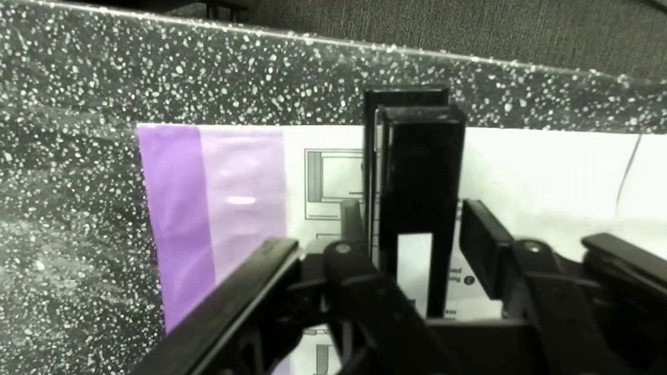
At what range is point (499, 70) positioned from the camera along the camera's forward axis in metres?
0.181

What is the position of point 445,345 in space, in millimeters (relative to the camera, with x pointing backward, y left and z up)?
(-87, -23, -33)

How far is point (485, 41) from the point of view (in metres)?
0.998

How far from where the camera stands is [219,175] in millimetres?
205

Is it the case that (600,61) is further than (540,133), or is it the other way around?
(600,61)

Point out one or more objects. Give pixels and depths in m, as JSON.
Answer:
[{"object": "stapler", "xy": [421, 168], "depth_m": 0.138}]

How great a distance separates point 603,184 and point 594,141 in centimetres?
2.1

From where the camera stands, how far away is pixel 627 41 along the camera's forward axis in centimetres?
99.2

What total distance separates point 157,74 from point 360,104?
0.302 feet

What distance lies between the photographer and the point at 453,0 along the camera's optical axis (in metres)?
0.970

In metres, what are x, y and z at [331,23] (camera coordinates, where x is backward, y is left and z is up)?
(-0.992, 0.004, 0.384)

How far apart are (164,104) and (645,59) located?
1.189 meters

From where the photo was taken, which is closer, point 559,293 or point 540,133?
point 559,293

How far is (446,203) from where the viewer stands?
144mm

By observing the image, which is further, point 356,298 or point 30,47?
point 30,47

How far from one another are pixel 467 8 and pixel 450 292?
934mm

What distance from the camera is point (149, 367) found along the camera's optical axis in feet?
0.263

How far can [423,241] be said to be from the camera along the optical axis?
5.98 inches
